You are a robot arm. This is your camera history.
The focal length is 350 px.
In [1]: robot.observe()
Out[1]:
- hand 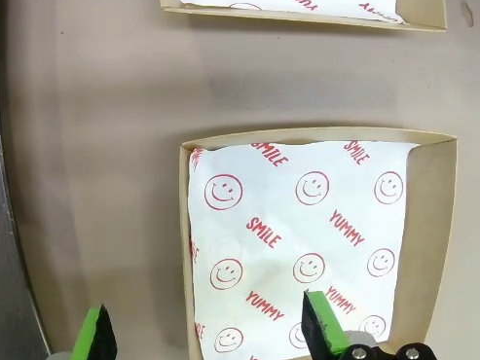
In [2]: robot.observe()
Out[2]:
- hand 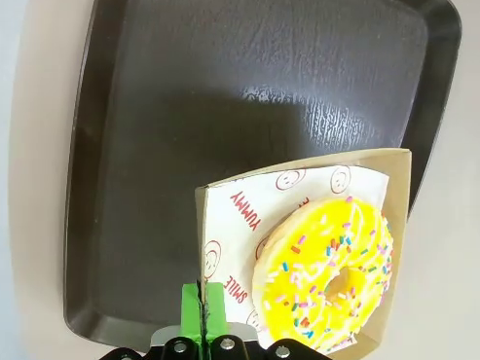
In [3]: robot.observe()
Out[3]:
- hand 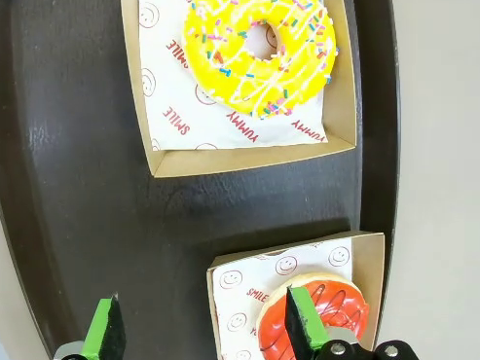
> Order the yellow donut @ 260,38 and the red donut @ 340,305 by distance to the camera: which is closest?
the yellow donut
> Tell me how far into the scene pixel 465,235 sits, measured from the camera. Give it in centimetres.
30.3 cm
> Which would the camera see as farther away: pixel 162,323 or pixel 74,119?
pixel 162,323
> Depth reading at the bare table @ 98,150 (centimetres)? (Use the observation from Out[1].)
15.6 cm
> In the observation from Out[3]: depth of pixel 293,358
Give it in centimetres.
25.6 cm
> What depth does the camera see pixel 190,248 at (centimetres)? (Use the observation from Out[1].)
16.4 cm
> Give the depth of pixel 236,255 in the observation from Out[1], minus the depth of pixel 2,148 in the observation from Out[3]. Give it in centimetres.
-2.9 cm
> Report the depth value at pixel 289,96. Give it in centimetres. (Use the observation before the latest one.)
27.2 cm
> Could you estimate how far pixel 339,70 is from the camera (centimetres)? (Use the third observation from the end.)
16.5 cm
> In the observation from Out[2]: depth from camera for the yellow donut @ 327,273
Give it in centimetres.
16.5 cm
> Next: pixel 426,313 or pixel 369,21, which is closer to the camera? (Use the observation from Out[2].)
pixel 369,21
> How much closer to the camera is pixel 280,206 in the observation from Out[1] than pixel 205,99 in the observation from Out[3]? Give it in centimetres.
5.0 cm
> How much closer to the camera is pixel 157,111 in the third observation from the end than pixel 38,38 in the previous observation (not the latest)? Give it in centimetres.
7.9 cm
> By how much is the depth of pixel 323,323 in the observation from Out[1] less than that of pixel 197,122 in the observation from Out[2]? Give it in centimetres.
16.0 cm
